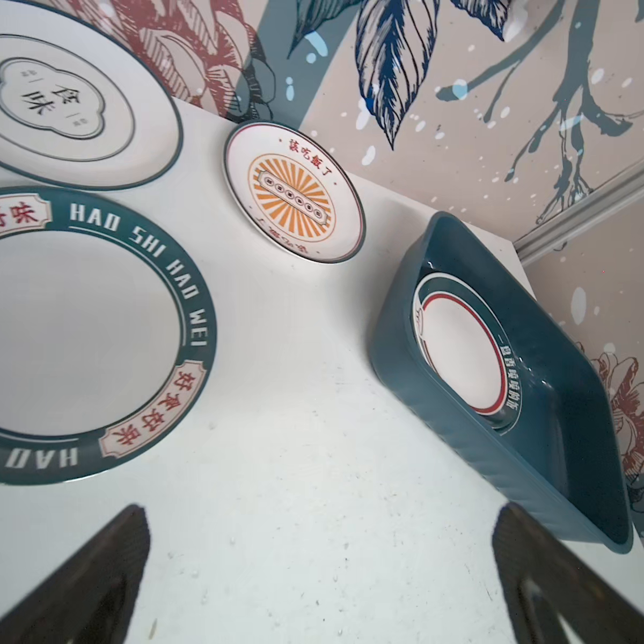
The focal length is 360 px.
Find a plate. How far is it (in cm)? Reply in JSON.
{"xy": [26, 316], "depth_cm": 22.2}
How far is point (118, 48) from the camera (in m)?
0.34
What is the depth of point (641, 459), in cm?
59.1
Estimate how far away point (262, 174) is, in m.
0.39
